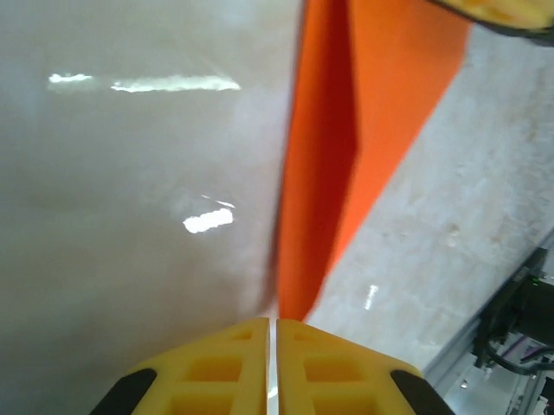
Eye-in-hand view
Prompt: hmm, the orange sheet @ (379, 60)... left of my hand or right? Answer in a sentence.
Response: To center on the orange sheet @ (379, 60), the arm must translate right.

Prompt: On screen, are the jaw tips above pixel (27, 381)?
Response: Yes.

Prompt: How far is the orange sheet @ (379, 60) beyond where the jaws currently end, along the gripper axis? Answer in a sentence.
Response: Ignoring sideways offset, the orange sheet @ (379, 60) is ahead of the fingertips along the tool axis by 4.7 cm.

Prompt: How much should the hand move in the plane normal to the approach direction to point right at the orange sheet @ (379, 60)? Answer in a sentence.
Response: The gripper should go 3.3 cm to the right and 6.8 cm up.

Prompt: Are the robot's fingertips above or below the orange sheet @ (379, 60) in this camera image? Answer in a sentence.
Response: In the camera image, the robot's fingertips are below the orange sheet @ (379, 60).

